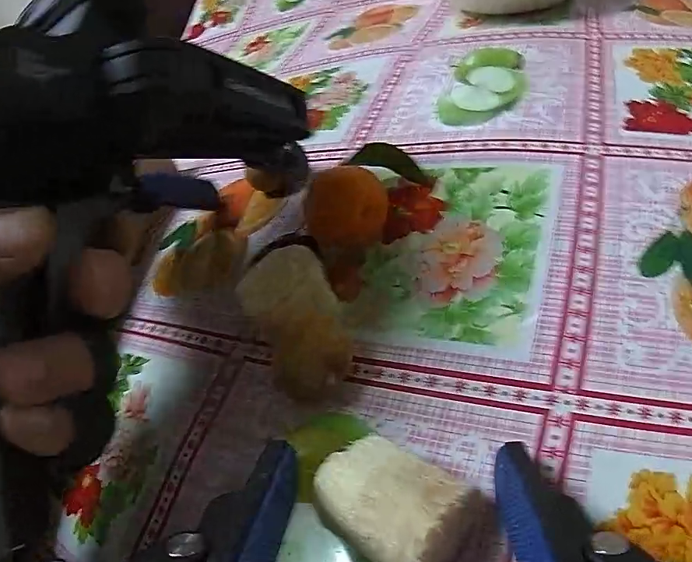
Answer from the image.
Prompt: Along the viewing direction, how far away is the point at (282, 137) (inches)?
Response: 6.9 inches

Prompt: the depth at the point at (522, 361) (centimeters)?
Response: 13.8 centimeters

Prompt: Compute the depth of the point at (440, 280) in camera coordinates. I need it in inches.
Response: 6.8 inches

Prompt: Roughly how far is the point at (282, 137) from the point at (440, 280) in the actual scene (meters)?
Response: 0.080 meters

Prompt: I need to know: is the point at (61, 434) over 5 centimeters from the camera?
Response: yep

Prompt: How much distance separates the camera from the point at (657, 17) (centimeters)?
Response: 24.2 centimeters

